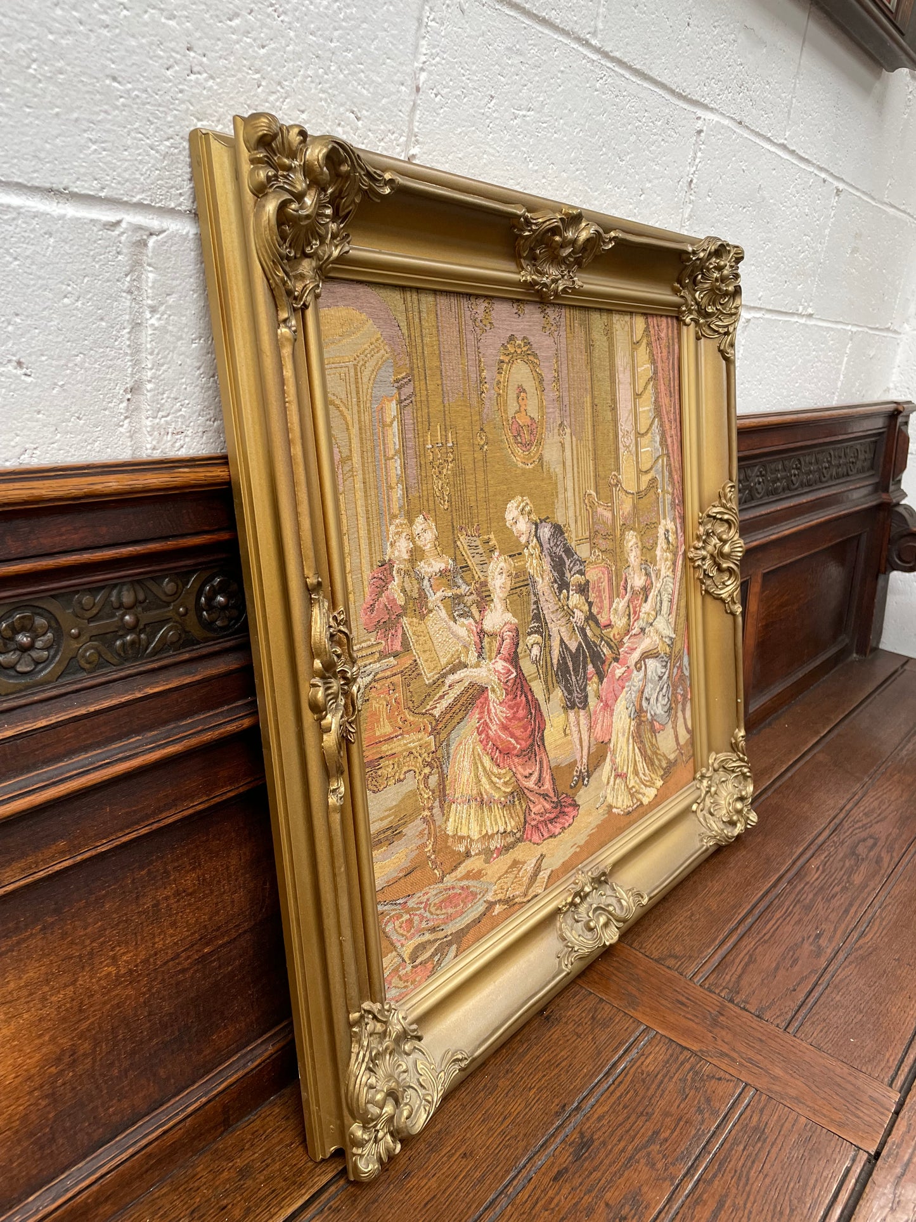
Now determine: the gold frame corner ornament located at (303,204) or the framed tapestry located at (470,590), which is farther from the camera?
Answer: The framed tapestry
